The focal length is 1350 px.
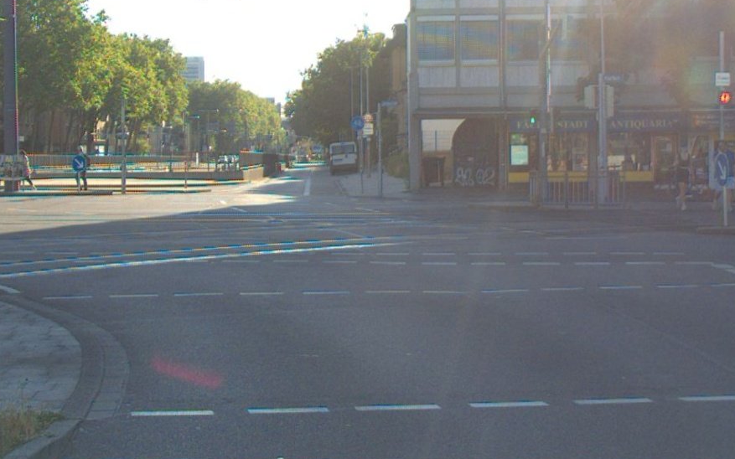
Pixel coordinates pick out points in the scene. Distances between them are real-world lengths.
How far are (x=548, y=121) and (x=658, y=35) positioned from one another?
5706 millimetres

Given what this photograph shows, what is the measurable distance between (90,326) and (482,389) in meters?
4.39

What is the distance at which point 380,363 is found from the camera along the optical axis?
9.91 m

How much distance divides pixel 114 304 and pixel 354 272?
4105mm

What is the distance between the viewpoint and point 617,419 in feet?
26.1

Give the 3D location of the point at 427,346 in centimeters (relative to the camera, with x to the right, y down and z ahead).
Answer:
(47, 88, 1080)

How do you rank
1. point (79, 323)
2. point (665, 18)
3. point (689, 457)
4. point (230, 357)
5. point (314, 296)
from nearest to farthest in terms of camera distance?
point (689, 457) → point (230, 357) → point (79, 323) → point (314, 296) → point (665, 18)

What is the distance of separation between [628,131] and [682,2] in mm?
11849

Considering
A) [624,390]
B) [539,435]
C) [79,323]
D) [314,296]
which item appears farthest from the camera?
[314,296]

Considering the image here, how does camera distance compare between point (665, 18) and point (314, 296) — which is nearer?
point (314, 296)

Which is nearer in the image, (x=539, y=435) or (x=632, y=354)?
(x=539, y=435)

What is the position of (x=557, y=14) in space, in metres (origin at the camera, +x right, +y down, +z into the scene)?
(7.73, -8.32, 54.74)

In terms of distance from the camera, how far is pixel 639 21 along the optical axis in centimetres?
5213

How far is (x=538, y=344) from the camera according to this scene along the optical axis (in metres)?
11.0

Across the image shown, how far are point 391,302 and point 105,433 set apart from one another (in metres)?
6.85

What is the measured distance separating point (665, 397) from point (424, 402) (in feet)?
5.05

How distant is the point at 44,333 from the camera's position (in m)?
11.3

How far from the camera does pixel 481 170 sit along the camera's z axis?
58446 mm

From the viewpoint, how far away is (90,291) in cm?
1489

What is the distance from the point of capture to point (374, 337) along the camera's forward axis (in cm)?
1140

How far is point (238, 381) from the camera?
30.0 feet

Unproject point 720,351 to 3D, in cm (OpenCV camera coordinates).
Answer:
(276, 91, 1074)
